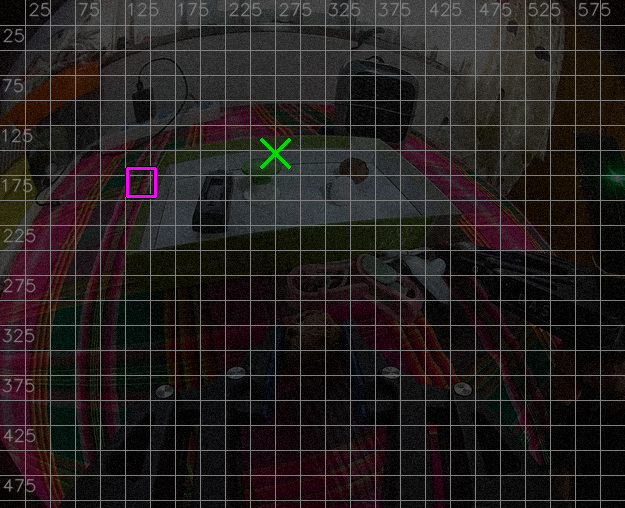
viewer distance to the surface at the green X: 22.9 cm
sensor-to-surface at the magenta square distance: 20.9 cm
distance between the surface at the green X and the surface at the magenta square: 15.6 cm
